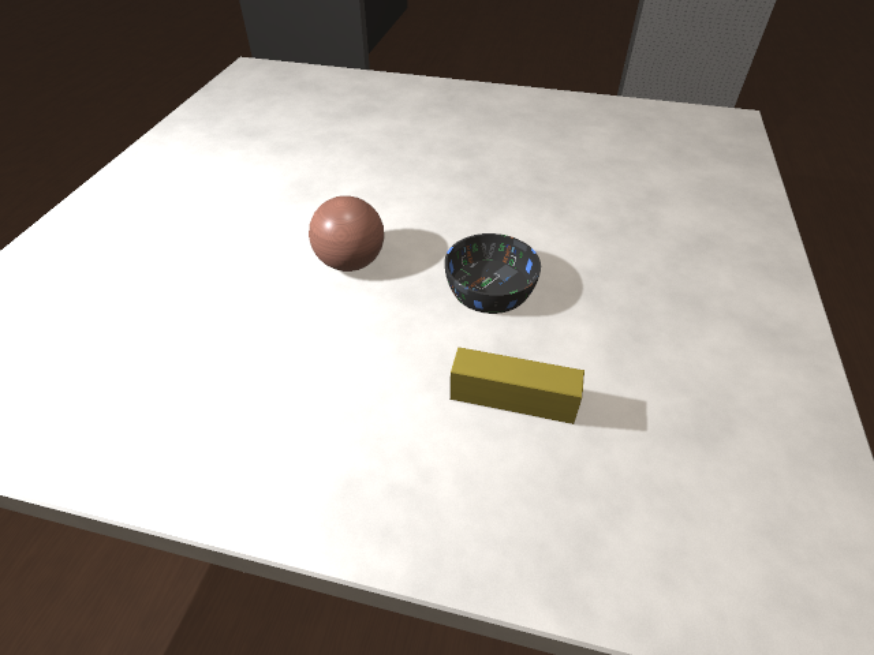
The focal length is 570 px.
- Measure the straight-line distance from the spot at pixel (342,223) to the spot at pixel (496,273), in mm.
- about 145 millimeters
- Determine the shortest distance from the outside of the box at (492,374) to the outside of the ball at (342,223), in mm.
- about 132 millimeters
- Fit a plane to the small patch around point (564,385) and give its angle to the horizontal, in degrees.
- about 1°
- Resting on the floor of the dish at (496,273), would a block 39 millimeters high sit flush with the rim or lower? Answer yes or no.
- no
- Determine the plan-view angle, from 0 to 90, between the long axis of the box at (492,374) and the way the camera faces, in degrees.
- about 76°
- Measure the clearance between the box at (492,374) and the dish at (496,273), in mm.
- about 65 millimeters
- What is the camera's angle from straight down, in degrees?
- about 44°
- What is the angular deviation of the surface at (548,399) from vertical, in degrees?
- about 0°
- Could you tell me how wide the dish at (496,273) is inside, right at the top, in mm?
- about 79 millimeters
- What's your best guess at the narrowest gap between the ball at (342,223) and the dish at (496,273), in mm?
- about 58 millimeters
